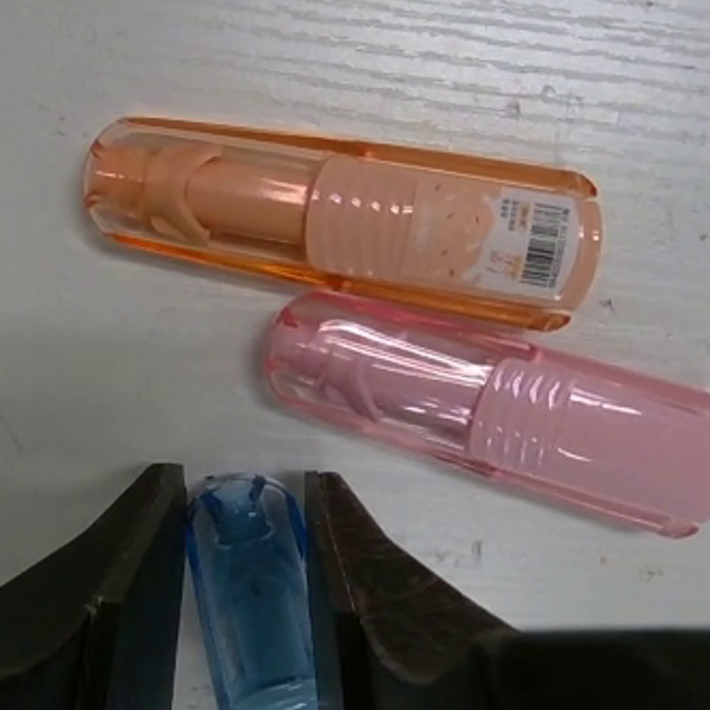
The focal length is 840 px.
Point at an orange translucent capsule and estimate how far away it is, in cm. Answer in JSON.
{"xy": [470, 234], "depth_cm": 13.5}
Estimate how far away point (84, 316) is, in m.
0.146
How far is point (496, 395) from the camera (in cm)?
14.1
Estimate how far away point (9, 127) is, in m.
0.140
